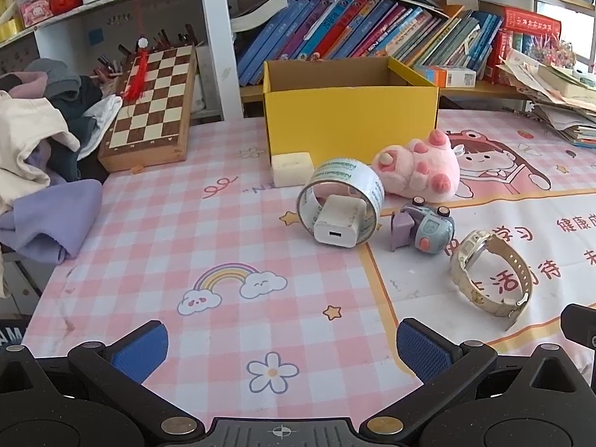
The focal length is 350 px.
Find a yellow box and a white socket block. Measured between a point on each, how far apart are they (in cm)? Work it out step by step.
Yellow box: at (354, 109), depth ≈ 43.1 cm
White socket block: at (341, 217), depth ≈ 34.2 cm
Gap across the image ≈ 15.2 cm
Depth gap = 43.1 - 34.2 = 8.9 cm
Straight-line distance = √(gap across the image² + depth gap²) = √(15.2² + 8.9²) = 17.6 cm
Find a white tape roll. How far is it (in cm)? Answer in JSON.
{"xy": [344, 176], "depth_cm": 31.2}
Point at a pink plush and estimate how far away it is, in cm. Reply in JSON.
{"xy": [417, 168], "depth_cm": 36.8}
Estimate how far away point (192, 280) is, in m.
0.34
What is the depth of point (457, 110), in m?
0.65
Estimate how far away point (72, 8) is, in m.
0.52
